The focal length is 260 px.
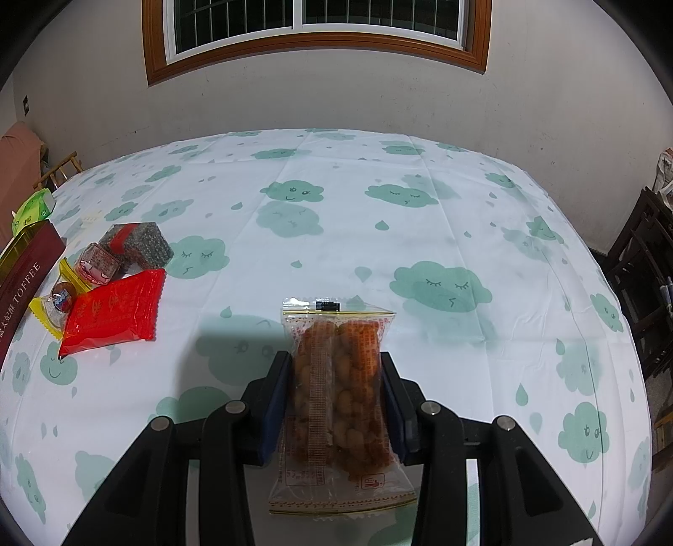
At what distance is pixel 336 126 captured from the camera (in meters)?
0.928

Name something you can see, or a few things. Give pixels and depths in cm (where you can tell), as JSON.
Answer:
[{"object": "yellow-wrapped candy", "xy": [55, 303]}, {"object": "clear peanut packet", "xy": [341, 399]}, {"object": "dark wooden rack", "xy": [648, 286]}, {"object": "red band", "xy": [123, 237]}, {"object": "red packet", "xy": [114, 311], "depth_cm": 13.0}]

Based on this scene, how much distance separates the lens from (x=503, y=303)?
0.155 meters

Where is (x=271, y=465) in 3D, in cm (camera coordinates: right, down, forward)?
(-2.7, 7.9, 9.5)

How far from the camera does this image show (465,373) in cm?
12.4

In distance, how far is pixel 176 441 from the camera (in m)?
0.060

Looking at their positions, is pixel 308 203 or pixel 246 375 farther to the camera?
pixel 308 203

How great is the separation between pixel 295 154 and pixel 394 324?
27.7cm

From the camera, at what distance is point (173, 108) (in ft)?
2.796

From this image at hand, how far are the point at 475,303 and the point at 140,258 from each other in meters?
0.241

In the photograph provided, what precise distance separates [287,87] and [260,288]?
1.068 metres

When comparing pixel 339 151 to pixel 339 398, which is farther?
pixel 339 151

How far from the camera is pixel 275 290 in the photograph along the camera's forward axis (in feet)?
0.526

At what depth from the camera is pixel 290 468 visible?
0.256 feet

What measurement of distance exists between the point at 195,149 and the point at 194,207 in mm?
243

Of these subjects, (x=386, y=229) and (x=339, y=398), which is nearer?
(x=339, y=398)

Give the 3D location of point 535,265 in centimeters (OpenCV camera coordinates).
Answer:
(18.8, -2.4, 18.3)

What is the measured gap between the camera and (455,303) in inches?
6.10
